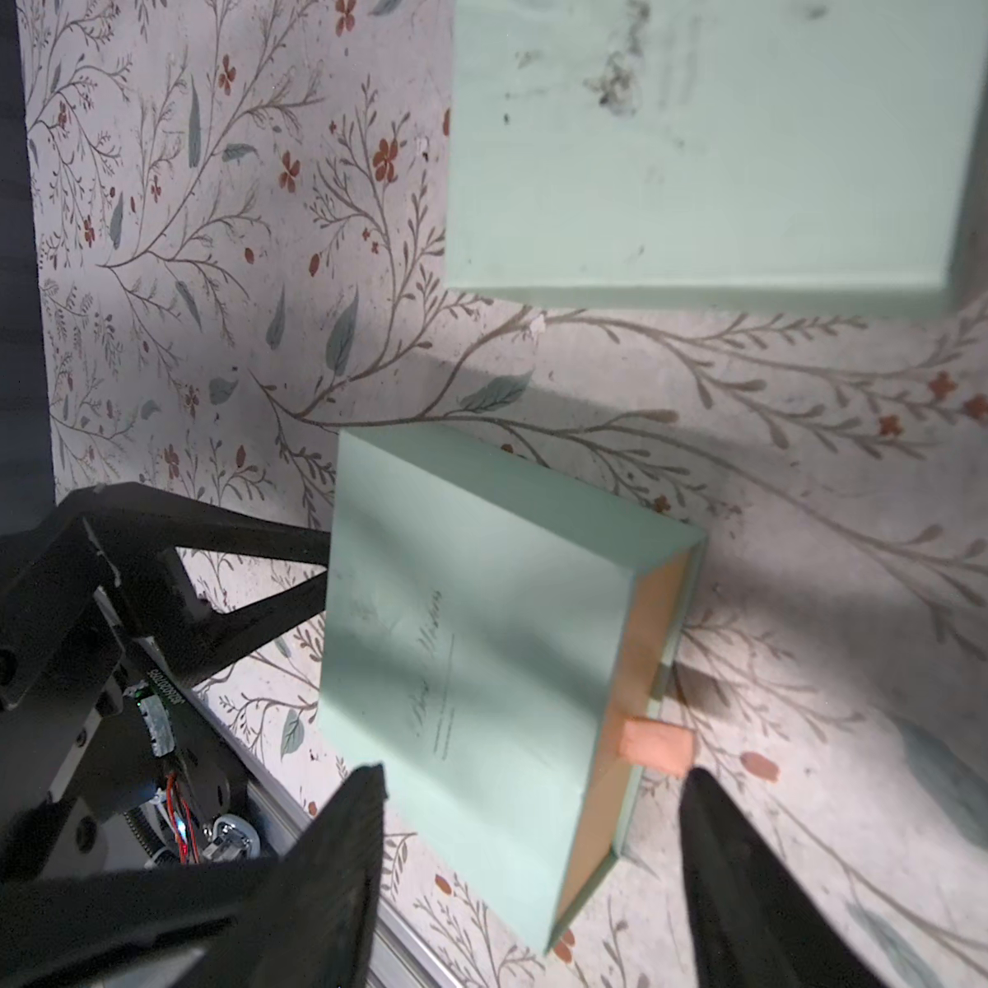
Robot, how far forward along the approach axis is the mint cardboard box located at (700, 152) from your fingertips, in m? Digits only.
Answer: 0.035
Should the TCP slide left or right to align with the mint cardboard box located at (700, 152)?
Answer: right
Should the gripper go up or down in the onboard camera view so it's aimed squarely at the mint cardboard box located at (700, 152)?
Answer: up
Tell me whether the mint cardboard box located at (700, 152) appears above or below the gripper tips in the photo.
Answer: above
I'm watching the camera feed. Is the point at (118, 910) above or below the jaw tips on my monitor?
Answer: below
